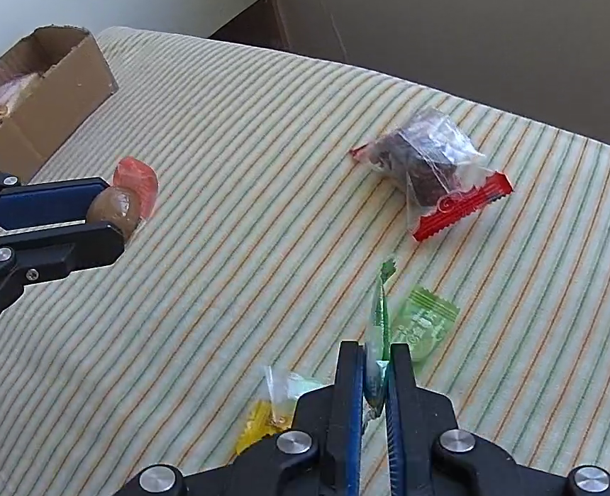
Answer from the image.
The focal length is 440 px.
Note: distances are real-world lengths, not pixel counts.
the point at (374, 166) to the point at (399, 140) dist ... 1.2 inches.
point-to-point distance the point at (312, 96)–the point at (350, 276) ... 5.5 inches.
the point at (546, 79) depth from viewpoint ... 19.3 inches.
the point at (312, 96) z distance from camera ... 11.3 inches.
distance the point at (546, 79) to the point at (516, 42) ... 2.6 inches.
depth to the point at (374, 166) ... 9.6 inches.
